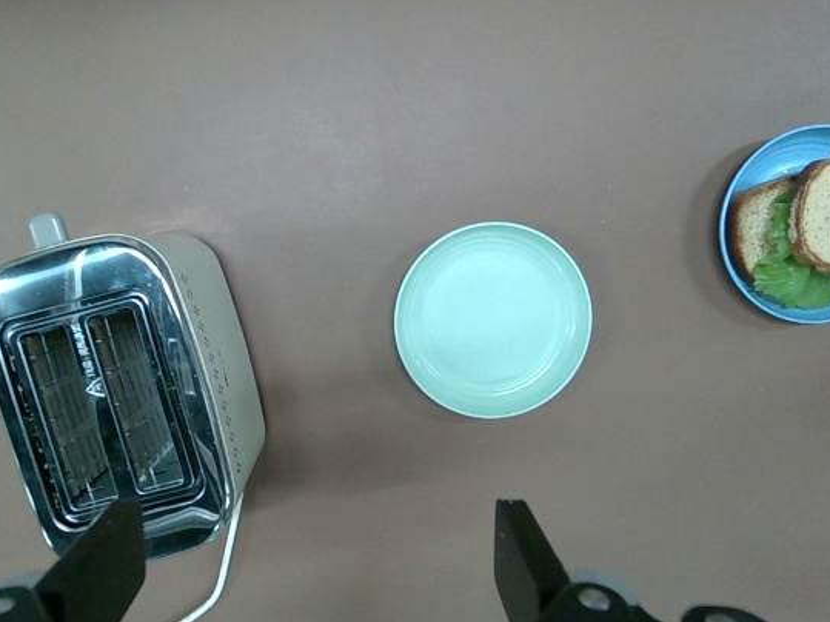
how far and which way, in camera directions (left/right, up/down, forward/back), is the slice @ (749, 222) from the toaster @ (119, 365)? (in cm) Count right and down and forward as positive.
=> (57.1, -12.5, 12.9)
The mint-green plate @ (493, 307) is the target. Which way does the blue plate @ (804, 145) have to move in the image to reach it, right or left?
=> left
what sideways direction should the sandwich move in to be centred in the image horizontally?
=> left
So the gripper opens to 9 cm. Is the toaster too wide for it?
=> yes
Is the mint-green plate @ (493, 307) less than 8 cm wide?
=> no
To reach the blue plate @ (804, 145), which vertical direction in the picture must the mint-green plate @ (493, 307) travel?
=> up
